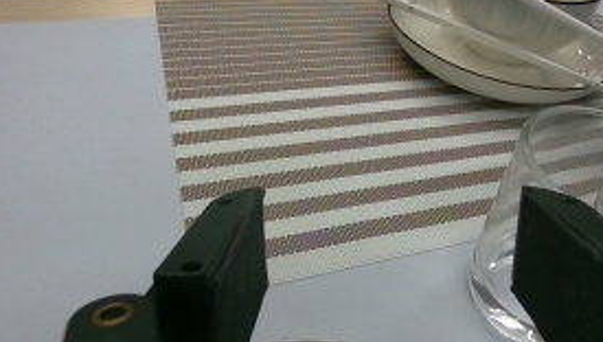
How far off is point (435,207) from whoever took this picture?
25.7 centimeters
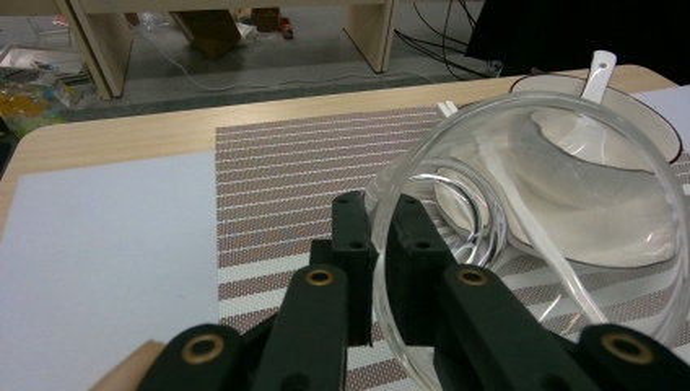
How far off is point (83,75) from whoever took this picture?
141.4 centimeters
